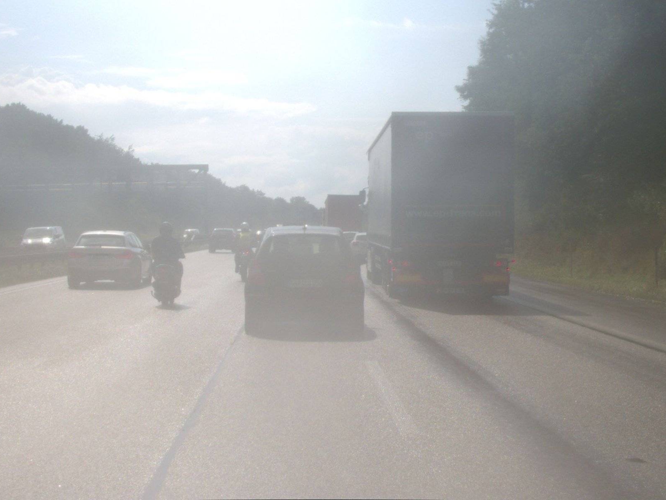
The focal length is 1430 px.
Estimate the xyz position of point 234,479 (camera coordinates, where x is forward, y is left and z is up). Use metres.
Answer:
(8.60, 0.59, -1.38)

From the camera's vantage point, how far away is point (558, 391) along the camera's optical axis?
44.3ft

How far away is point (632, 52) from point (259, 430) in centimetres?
4396

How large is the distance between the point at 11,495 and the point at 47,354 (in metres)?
9.08

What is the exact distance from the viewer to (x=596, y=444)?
33.5 feet

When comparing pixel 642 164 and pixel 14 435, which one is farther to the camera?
pixel 642 164

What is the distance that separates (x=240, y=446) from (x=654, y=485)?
113 inches

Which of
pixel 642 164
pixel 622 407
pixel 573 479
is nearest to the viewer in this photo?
pixel 573 479

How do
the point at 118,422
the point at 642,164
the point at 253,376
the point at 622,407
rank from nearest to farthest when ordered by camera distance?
the point at 118,422, the point at 622,407, the point at 253,376, the point at 642,164

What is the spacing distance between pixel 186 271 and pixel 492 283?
6.43 meters

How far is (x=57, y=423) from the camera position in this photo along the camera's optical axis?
432 inches

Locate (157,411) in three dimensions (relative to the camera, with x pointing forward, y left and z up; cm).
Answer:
(1184, 146, -133)

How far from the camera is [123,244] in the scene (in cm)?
3582

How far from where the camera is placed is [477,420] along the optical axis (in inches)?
454

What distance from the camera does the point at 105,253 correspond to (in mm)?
35742

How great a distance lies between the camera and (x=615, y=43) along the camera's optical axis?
5332 cm

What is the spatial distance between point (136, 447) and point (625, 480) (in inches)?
130

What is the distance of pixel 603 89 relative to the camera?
51325 millimetres

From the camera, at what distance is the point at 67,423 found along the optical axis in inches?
430

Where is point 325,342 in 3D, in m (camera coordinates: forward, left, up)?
(19.16, 0.10, -1.23)

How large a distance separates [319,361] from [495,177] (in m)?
13.7

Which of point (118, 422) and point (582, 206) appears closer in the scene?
point (118, 422)

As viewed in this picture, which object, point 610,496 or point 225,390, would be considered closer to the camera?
point 610,496
